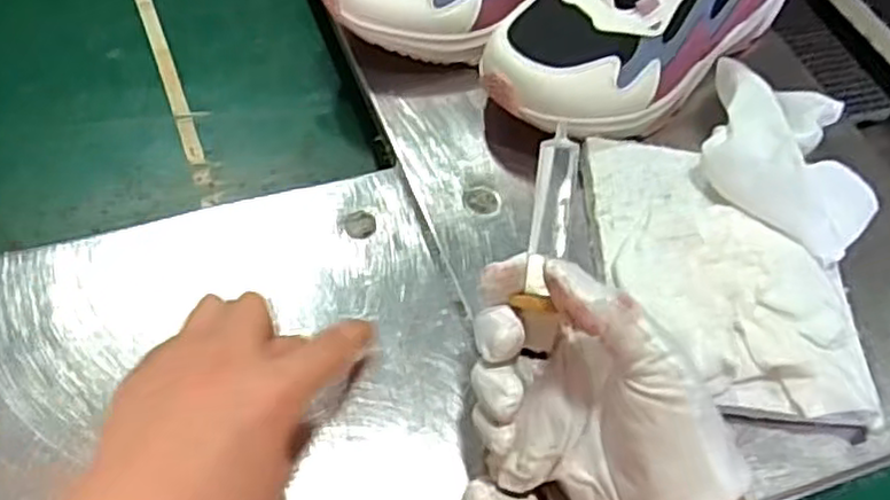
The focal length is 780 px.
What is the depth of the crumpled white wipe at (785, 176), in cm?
43.6
